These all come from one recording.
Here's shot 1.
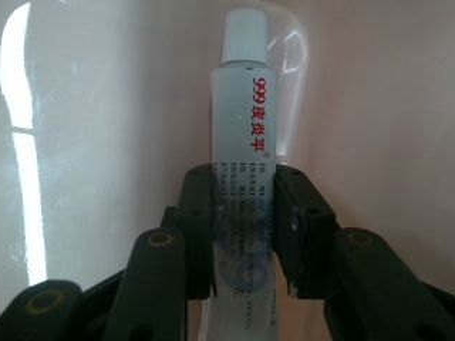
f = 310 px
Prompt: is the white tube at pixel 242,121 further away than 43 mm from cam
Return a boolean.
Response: true

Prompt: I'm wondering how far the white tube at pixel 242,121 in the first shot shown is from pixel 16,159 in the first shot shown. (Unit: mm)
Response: 83

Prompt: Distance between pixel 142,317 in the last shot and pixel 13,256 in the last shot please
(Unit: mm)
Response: 91

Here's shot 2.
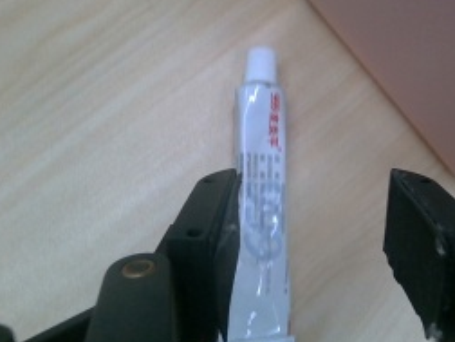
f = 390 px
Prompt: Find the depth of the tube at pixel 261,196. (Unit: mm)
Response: 157

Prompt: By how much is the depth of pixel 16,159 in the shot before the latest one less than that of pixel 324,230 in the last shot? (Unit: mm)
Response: 64

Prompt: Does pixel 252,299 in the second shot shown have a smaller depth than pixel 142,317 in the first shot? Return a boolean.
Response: false

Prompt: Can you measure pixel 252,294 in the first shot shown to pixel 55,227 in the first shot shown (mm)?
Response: 78

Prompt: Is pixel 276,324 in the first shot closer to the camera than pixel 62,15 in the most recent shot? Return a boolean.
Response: true

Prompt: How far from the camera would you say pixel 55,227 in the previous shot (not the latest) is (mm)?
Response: 116

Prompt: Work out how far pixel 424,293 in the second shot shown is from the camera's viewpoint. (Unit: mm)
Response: 76

